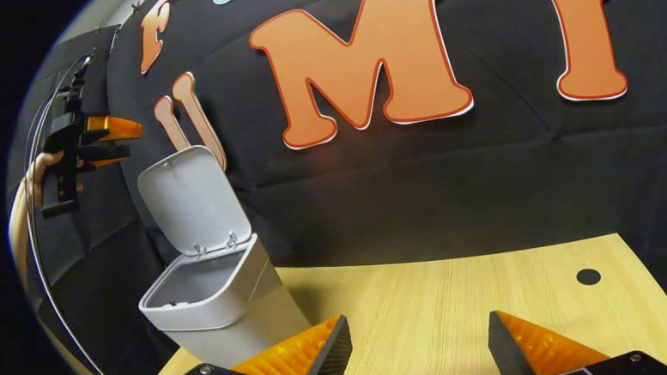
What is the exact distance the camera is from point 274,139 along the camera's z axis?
512mm

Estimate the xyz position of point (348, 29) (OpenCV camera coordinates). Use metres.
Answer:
(0.006, -0.260, 0.352)

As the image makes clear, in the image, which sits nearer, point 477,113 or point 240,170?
point 477,113

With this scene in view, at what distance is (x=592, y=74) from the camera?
0.24 meters

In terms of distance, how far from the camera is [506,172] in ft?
1.23

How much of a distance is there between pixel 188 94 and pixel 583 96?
27.10 inches

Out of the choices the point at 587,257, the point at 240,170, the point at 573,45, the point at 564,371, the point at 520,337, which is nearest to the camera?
the point at 564,371

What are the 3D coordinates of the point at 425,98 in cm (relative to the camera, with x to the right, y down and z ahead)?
(12.2, -14.7, 36.8)

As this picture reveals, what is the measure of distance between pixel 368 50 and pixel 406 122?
0.14 m

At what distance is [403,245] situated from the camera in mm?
530

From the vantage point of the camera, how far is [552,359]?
0.06 m

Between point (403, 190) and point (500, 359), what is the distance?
0.39 meters

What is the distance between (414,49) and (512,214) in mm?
340

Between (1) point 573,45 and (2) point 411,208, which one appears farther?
(2) point 411,208

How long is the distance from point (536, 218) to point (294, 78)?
485 millimetres

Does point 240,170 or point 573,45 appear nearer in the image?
point 573,45

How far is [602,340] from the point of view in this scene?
0.18m

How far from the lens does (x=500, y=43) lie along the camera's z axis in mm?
283

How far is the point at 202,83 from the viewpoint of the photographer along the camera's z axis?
1.602 ft

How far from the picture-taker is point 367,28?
342mm

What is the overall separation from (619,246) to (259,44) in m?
0.76

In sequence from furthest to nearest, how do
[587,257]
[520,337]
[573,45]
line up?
[587,257]
[573,45]
[520,337]

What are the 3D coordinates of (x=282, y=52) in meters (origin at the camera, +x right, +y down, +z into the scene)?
(-0.094, -0.248, 0.410)
